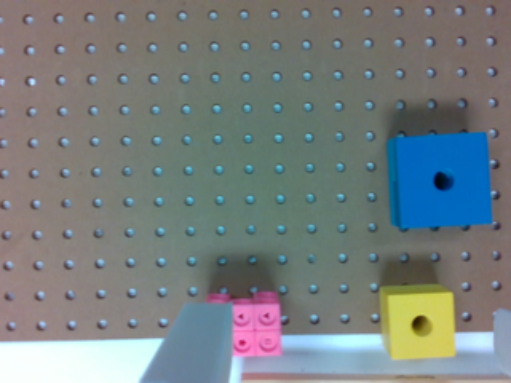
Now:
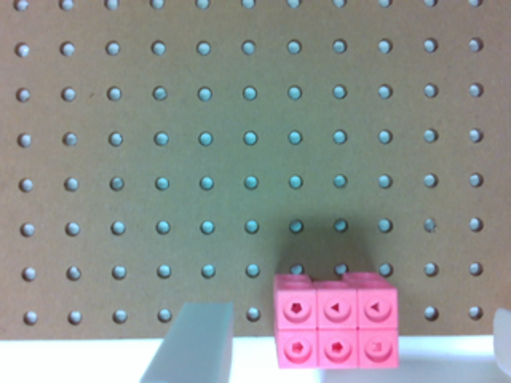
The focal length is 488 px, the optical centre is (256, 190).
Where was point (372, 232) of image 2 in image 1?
[273, 264]
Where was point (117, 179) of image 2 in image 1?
[98, 230]
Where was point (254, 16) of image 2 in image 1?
[191, 120]
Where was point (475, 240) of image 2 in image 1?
[342, 268]
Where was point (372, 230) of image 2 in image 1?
[273, 263]
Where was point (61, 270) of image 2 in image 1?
[61, 293]
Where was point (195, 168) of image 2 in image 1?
[152, 221]
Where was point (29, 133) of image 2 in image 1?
[39, 199]
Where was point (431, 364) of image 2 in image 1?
[316, 354]
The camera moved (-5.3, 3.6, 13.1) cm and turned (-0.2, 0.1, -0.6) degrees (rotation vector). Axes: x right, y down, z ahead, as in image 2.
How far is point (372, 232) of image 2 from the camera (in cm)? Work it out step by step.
Same point in image 1: (273, 264)
Lens distortion: small
Without the rotation = (273, 264) rotated by (0.2, -0.1, 0.6) degrees = (271, 262)
Shift in x = 271 − 372 = -101 px
Pixels from centre = 271 − 256 = 15 px
Depth = (focal length × move right − pixels from centre × move ahead) ÷ shift = (488 × (-5.3) − 15 × 13.1) ÷ (-101) = (-2586.4 − 196.5) ÷ (-101) = -2782.9 ÷ (-101) = 27.6 cm
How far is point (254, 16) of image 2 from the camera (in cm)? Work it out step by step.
Same point in image 1: (191, 120)
Lens distortion: small
Without the rotation = (191, 120) rotated by (0.2, -0.1, 0.6) degrees = (191, 118)
Shift in y = 118 − 16 = 102 px
Pixels from centre = 118 − 190 = -72 px
Depth = (focal length × move down − pixels from centre × move ahead) ÷ shift = (488 × 3.6 − (-72) × 13.1) ÷ 102 = (1756.8 − (-943.2)) ÷ 102 = 2700 ÷ 102 = 26.5 cm
